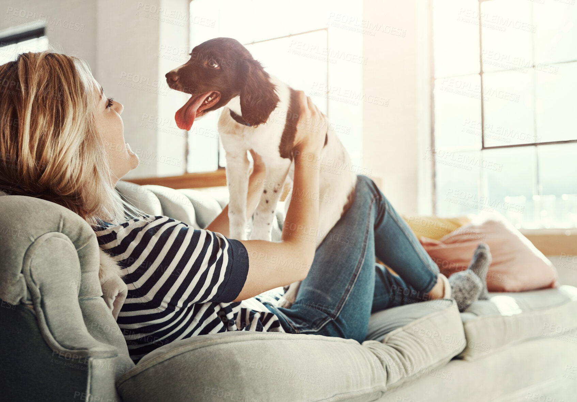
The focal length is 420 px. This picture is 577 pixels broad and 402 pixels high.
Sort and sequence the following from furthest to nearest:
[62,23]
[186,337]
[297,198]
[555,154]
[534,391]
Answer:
1. [555,154]
2. [62,23]
3. [534,391]
4. [297,198]
5. [186,337]

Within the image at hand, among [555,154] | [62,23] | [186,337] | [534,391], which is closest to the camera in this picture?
[186,337]

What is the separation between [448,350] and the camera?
95 centimetres

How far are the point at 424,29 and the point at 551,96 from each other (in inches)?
32.0

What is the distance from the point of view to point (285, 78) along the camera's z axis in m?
1.72

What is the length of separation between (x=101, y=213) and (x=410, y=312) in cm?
74

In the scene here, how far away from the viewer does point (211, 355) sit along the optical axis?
1.80ft

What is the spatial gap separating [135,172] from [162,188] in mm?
832

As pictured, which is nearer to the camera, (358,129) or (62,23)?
(62,23)

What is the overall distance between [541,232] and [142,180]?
193 centimetres

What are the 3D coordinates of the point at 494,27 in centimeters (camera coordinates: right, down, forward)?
(121, -102, 247)

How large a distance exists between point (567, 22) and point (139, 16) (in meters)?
2.24

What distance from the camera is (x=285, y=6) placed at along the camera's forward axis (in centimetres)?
204

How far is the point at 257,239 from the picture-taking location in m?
0.82

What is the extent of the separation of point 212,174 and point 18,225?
2.73 ft

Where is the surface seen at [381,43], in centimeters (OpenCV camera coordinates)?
(54, -92, 244)

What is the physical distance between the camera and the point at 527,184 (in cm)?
238

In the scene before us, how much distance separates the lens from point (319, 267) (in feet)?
3.14

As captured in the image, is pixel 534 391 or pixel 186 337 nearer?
pixel 186 337

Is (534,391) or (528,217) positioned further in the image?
(528,217)

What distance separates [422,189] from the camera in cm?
245

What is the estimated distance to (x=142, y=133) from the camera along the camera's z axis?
1.52 metres

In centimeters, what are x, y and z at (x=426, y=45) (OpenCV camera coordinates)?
(83, -94, 254)
